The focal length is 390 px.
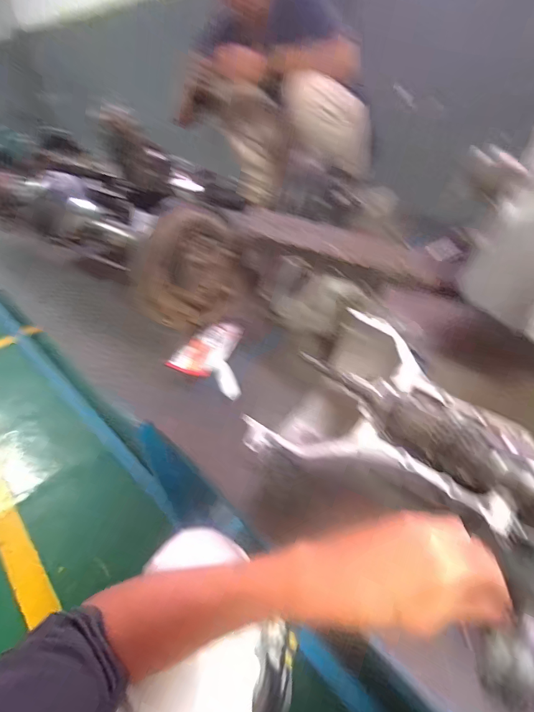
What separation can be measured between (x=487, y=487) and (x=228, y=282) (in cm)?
62.2

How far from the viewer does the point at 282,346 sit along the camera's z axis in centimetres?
81.3

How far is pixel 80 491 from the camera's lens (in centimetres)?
144.9

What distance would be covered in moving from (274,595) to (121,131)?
1.452m

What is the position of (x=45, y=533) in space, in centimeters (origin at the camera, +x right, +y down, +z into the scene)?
(-76.3, 61.2, 136.1)

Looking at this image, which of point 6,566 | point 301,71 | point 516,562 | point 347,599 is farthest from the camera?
point 6,566

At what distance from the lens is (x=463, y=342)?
0.794m

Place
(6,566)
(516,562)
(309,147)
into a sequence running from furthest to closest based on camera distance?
(6,566) > (309,147) > (516,562)

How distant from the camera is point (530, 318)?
1.824 feet

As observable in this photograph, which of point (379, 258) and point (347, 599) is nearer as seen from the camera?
point (347, 599)

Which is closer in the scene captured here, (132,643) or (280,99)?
(132,643)

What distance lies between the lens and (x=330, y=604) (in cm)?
30.6

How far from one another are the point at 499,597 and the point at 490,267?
0.455 meters

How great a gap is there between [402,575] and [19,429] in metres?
1.892

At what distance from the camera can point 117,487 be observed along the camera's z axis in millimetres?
1384

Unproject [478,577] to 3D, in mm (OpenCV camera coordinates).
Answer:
(161, 169, 301)

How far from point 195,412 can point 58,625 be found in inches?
16.31

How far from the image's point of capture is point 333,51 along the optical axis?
3.529ft

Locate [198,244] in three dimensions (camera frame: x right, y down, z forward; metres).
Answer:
(-0.140, -0.228, 0.811)

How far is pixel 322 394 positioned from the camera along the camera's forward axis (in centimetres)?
69.0

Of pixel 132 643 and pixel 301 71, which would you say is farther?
pixel 301 71

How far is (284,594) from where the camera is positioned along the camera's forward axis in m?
0.324

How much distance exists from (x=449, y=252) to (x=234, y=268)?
493 mm
